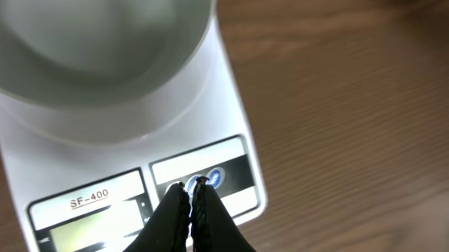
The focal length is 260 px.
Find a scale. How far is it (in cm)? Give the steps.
Pixel: (95, 161)
Endpoints: (9, 187), (245, 115)
Apparent size = √((245 − 9)² + (187 − 115)²) = 247 px
True size ≈ 15.3 cm
Distance = focal length × true size ÷ apparent size = 260 × 15.3 ÷ 247 = 16.1 cm
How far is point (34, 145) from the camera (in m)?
0.15
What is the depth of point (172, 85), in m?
0.16
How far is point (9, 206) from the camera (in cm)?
16.5
